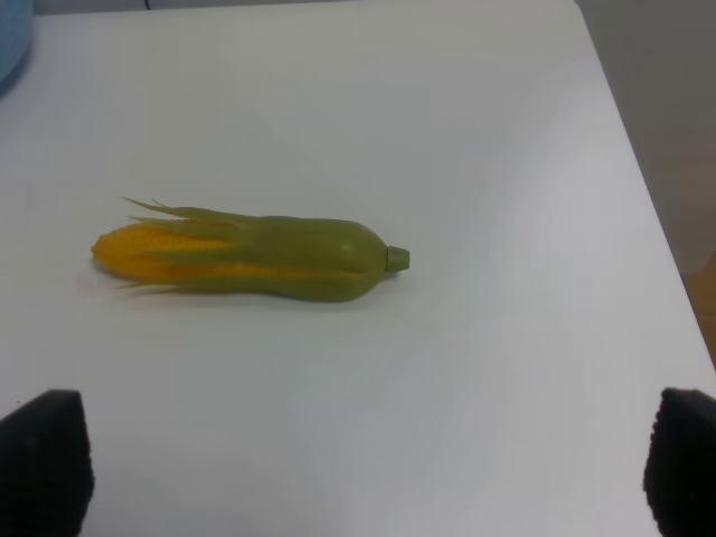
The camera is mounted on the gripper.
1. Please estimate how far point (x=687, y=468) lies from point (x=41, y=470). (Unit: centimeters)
About 10.0 cm
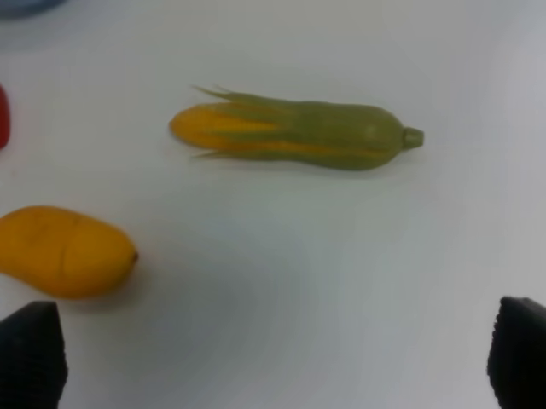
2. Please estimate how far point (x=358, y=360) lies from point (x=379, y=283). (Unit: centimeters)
About 5.7 cm
